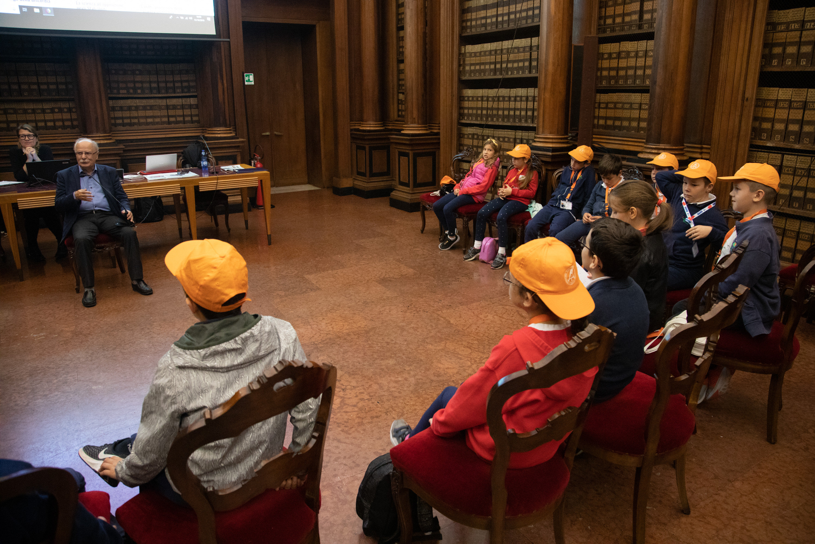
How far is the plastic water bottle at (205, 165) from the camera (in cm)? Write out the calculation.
Opposite edges: (203, 150), (205, 176)
Physical size: about 26.0 cm
Size in pixels = sqrt((205 - 203)^2 + (176 - 150)^2) = 26 px
Focal length: about 590 px
Distance = focal length * physical size / size in pixels = 590 * 26.0 / 26 = 590.0 cm
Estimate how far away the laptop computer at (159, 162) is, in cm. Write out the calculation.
Opposite edges: (145, 164), (176, 162)
Physical size: about 30.5 cm
Size in pixels = sqrt((176 - 145)^2 + (164 - 162)^2) = 31 px
Distance = focal length * physical size / size in pixels = 590 * 30.5 / 31 = 580.5 cm
